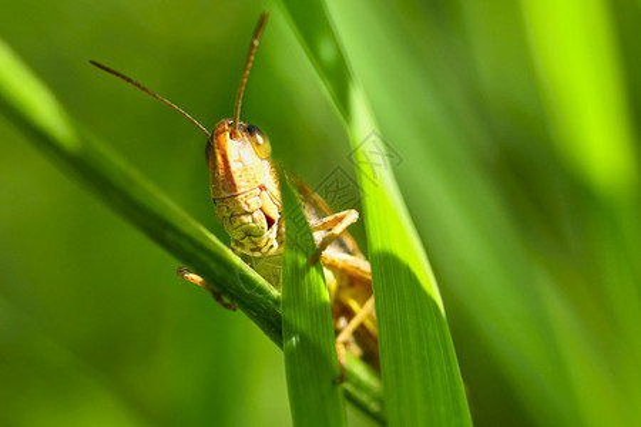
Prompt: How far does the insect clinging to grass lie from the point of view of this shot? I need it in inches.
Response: around 1.4 inches

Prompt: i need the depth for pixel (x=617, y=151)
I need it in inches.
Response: around 1.4 inches

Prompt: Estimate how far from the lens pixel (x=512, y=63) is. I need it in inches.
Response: around 1.7 inches

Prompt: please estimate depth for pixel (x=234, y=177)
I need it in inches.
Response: around 1.3 inches

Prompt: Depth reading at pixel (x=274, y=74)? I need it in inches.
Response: around 1.5 inches

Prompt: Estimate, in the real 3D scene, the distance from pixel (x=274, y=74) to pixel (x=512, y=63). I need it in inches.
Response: around 0.4 inches

